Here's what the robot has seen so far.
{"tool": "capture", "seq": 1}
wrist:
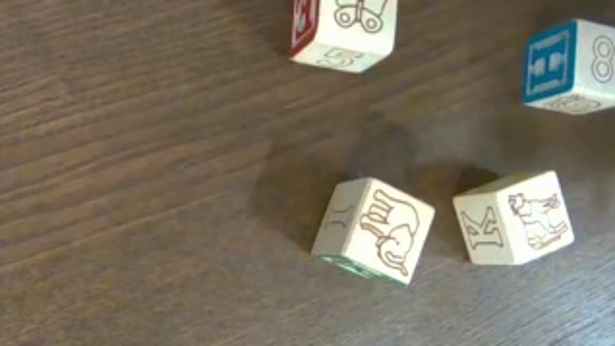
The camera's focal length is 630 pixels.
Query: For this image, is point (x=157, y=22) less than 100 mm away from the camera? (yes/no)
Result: No
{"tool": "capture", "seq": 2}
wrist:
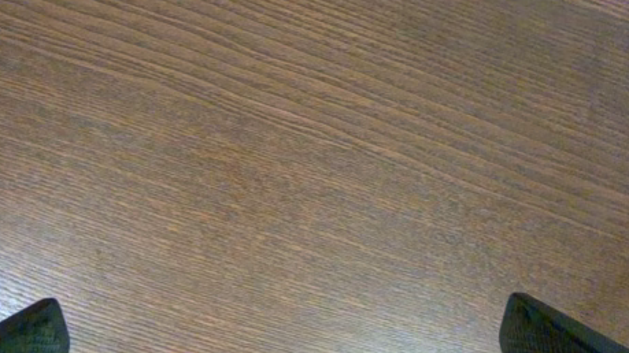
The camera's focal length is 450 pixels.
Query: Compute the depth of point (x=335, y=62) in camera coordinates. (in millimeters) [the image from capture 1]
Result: 253 mm
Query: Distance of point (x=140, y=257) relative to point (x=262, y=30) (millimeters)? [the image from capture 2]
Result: 128 mm
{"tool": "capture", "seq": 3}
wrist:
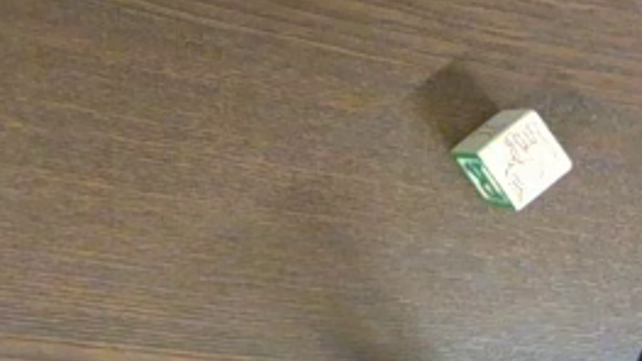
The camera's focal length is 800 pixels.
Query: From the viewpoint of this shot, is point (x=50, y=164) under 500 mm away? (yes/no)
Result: Yes
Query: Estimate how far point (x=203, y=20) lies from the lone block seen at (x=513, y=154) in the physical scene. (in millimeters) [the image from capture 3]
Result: 140 mm
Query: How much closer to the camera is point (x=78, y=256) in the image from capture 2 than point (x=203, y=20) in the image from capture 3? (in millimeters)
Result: 114 mm
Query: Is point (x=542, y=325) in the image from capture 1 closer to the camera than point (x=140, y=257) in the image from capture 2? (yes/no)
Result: No
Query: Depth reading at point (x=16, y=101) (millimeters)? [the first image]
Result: 216 mm
